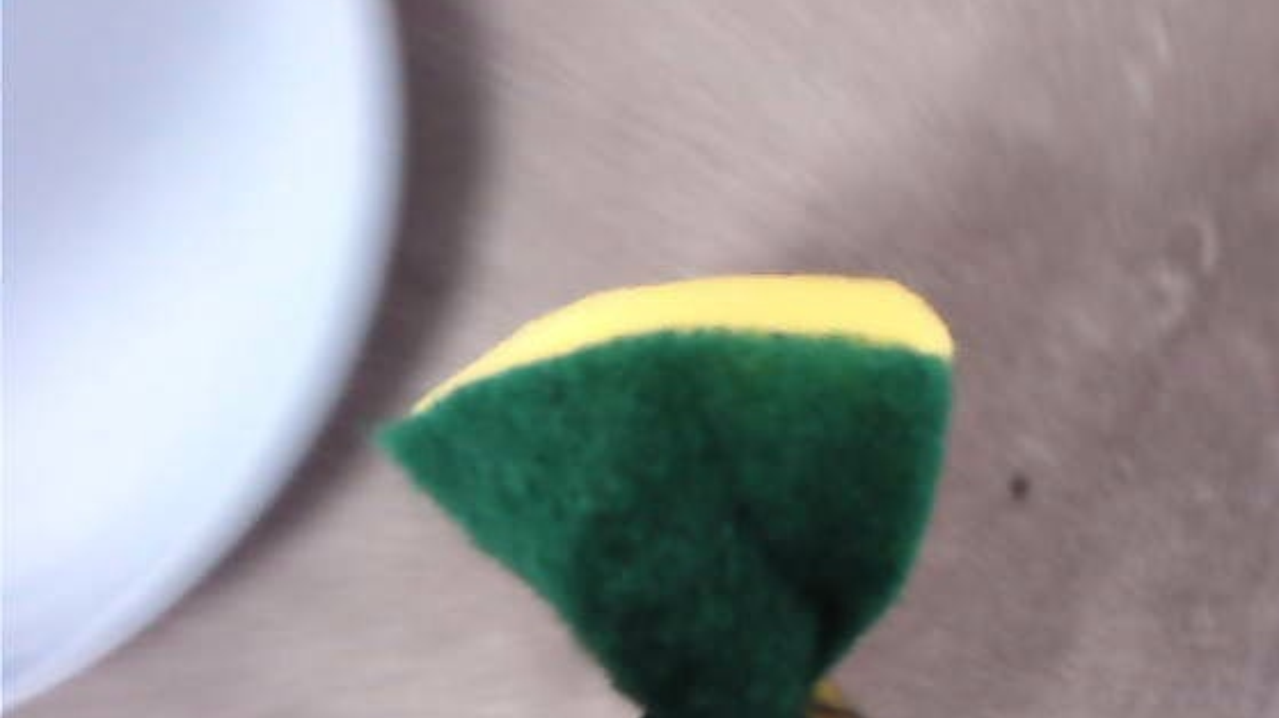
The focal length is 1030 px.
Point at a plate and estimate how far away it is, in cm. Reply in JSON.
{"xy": [207, 90], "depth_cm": 18.6}
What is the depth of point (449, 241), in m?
0.194
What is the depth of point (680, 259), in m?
0.194
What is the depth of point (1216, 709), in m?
0.194
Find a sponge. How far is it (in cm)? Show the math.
Pixel: (698, 460)
Edge pixels: (596, 652), (949, 383)
Size in pixels = sqrt((949 - 596)^2 + (652 - 383)^2) = 444 px
Real size ≈ 4.7 cm
Distance from the camera = focal length * real size / size in pixels = 1030 * 4.7 / 444 = 10.9 cm
